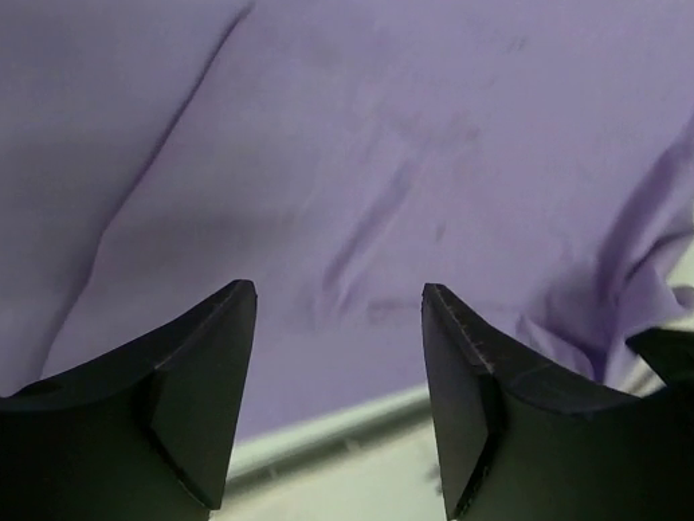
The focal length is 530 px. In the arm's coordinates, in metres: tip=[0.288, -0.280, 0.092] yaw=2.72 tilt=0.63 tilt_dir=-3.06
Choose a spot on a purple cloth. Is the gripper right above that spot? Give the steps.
Purple cloth: pixel (336, 108)
Going straight down, the gripper lands at: (232, 179)
Gap right in the image ≈ 0.046 m
Gap up in the image ≈ 0.020 m
Image right, in the arm's axes = (cos(yaw), sin(yaw)) = (cos(2.72), sin(2.72)) = (-0.912, 0.409)
Image up, in the arm's axes = (-sin(yaw), cos(yaw)) = (-0.409, -0.912)
Move = gap right * image right + gap up * image up = 0.046 * (-0.912, 0.409) + 0.020 * (-0.409, -0.912) = (-0.050, 0.001) m
New position = tip + move = (0.288, -0.280) + (-0.050, 0.001) = (0.238, -0.279) m
Distance to move = sqrt((-0.050)^2 + 0.001^2) = 0.050 m
Lined up (within 0.02 m)? 0.050 >= 0.02, so no
